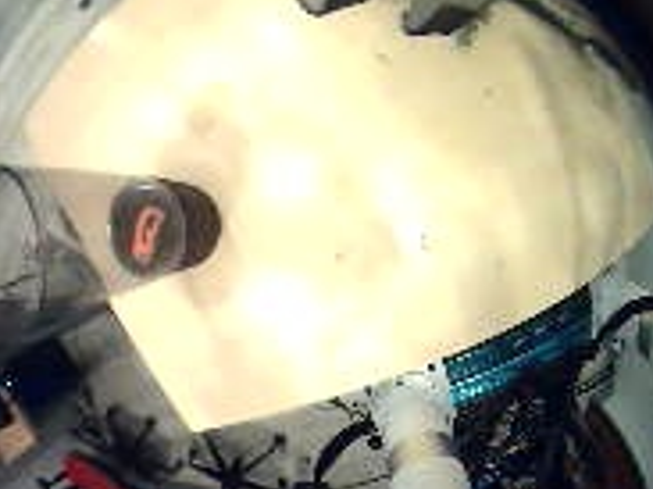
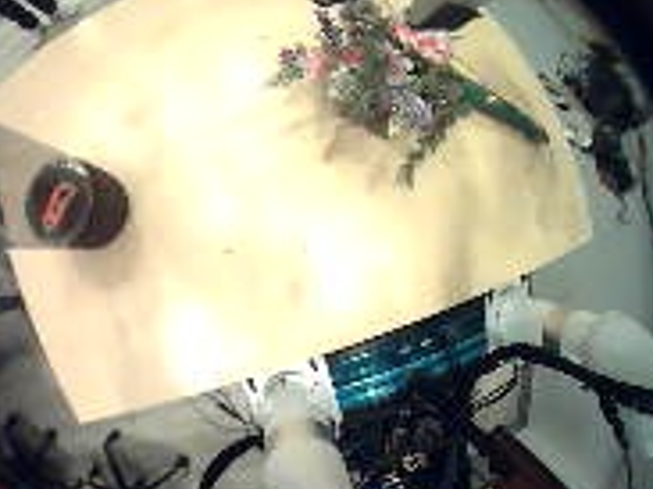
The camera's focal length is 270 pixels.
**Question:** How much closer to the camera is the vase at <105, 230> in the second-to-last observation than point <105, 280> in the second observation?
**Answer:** 0.157 m

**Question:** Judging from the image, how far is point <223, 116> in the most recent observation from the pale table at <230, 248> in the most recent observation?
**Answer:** 0.194 m

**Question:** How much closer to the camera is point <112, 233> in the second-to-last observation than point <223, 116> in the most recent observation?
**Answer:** 0.215 m

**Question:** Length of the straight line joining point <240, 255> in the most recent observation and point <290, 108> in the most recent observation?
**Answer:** 0.225 m

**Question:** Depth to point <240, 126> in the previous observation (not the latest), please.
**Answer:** 0.334 m

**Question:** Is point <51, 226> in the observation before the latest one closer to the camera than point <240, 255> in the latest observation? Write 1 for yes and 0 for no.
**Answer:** 1

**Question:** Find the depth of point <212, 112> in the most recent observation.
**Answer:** 0.361 m

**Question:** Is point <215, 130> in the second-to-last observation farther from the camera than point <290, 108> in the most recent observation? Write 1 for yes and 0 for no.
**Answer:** 0

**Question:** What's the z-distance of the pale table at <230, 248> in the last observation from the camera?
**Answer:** 0.350 m

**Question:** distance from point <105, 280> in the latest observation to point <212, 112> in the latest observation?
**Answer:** 0.295 m

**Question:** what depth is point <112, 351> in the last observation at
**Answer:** 0.289 m

